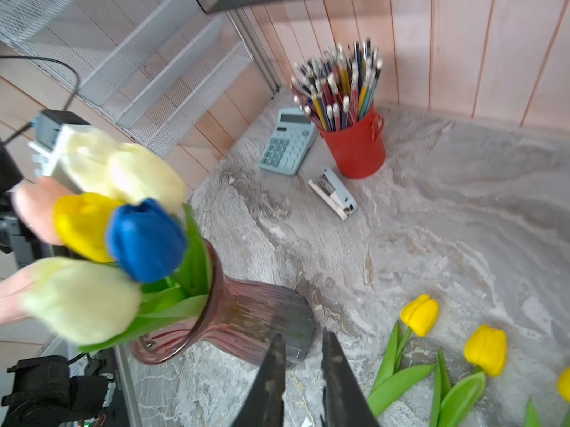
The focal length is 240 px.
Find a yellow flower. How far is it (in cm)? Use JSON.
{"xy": [487, 344], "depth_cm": 24.2}
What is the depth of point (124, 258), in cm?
11.2
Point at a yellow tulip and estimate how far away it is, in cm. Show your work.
Position in the image: (418, 315)
Endpoints: (409, 327), (434, 300)
Size in pixels = √((434 - 409)² + (327 - 300)²) = 37 px
Physical size ≈ 4.2 cm
Depth = focal length · physical size / size in pixels = 240 · 4.2 / 37 = 27.2 cm
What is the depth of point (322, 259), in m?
0.402
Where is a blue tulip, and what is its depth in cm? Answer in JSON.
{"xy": [145, 236], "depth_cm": 11.2}
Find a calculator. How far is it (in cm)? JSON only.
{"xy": [295, 134], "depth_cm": 55.6}
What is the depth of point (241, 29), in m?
0.600
